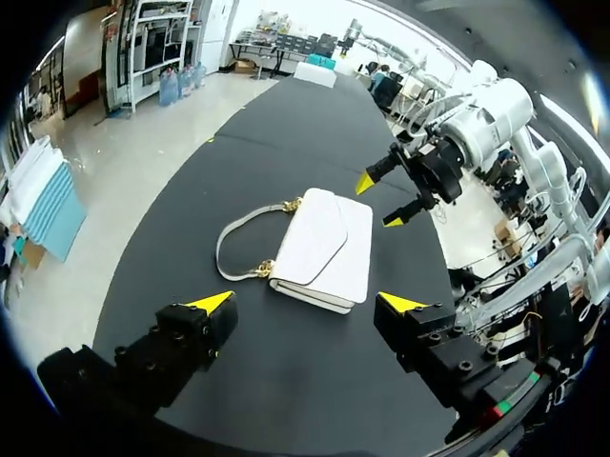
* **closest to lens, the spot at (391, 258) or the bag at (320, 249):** the bag at (320, 249)
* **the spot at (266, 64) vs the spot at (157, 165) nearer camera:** the spot at (157, 165)
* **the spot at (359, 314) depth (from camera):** 12.3 inches
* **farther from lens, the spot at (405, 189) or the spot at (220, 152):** the spot at (405, 189)
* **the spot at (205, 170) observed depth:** 16.2 inches
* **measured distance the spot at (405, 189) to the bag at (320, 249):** 17.8 inches
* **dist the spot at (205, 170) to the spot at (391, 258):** 18.0 inches
